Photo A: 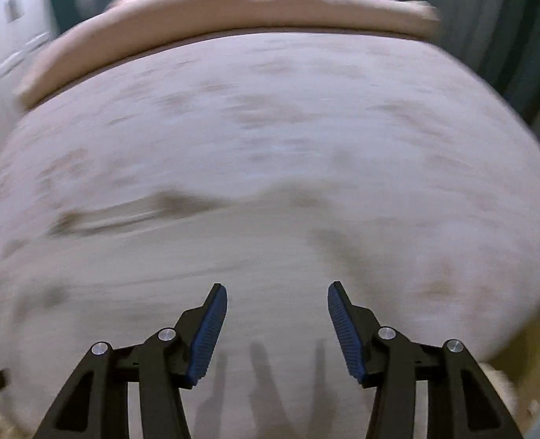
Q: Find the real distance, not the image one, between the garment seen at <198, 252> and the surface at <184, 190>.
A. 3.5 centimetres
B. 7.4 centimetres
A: B.
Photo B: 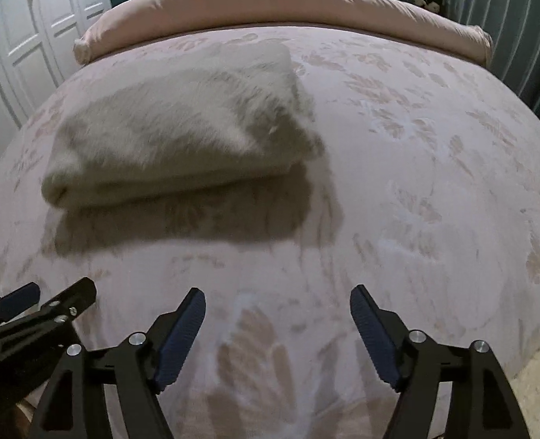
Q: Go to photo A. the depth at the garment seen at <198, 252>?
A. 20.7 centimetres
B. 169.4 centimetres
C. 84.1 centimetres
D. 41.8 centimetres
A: A.
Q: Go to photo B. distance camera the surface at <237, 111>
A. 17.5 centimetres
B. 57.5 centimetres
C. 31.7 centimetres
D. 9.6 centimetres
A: A.
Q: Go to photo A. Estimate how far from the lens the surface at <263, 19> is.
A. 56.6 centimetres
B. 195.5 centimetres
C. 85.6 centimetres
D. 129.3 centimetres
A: A.
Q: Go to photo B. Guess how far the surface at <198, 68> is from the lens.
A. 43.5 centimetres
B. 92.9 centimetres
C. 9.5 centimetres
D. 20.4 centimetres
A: D.
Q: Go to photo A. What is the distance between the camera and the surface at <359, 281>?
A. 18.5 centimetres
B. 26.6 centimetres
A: A.
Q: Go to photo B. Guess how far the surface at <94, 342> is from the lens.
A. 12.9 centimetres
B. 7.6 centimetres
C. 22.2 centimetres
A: A.
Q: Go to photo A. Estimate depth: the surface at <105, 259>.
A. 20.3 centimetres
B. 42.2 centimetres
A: A.
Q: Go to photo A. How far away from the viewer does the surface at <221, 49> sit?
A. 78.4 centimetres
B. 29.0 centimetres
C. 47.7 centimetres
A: C.
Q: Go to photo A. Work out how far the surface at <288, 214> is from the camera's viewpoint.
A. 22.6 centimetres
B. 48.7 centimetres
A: A.
